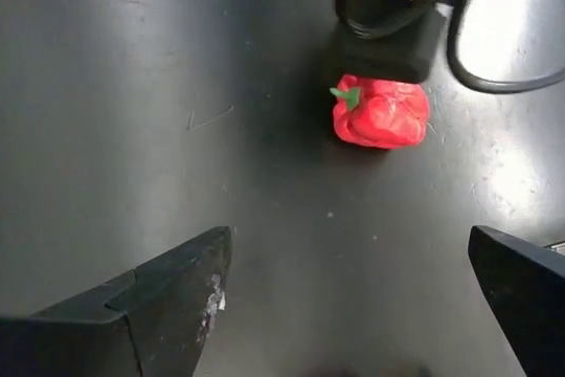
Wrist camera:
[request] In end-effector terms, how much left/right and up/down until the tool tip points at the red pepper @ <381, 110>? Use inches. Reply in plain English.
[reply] Needs 1.0 in right and 0.8 in up to point at the red pepper @ <381, 110>.
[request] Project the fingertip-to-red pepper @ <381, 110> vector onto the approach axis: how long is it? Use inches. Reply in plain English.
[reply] Approx. 6.3 in.
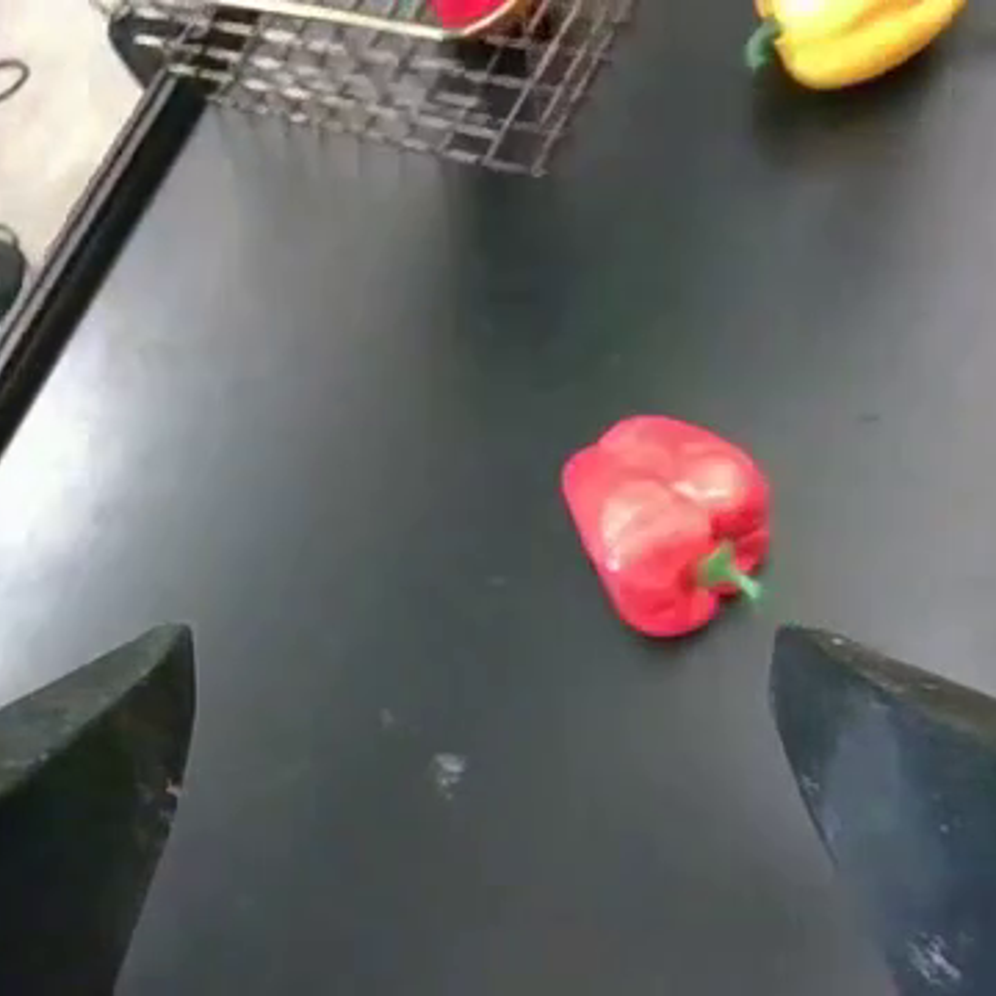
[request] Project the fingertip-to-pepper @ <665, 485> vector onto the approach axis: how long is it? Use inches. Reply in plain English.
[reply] Approx. 8.0 in.
